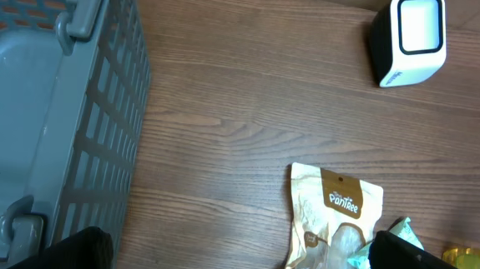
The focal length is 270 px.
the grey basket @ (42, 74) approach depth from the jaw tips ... 32.7 cm
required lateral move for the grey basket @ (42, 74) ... Left
